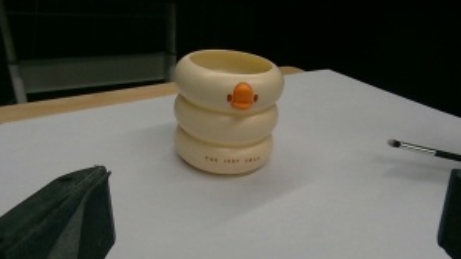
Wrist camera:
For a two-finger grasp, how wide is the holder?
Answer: 9.6cm.
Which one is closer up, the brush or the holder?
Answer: The holder.
